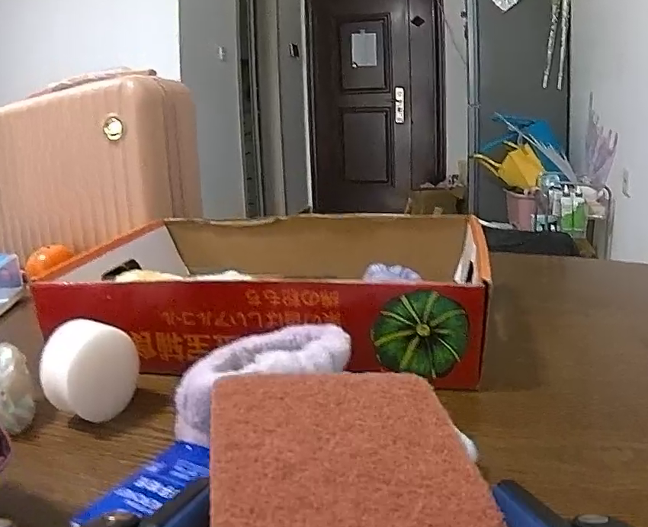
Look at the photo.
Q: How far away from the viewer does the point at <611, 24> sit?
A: 71.2 inches
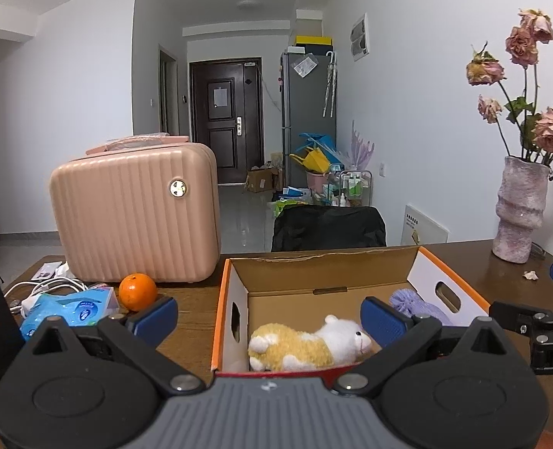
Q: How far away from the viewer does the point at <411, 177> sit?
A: 56.0 inches
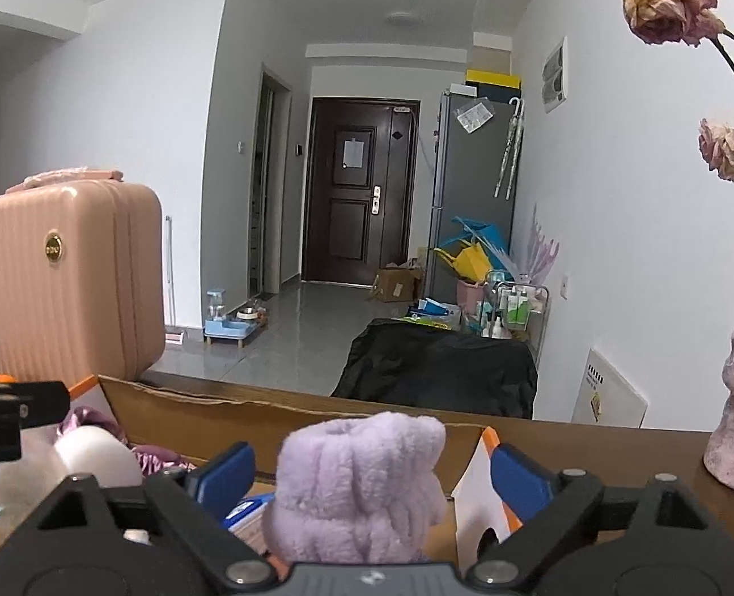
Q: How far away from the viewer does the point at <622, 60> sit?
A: 40.9 inches
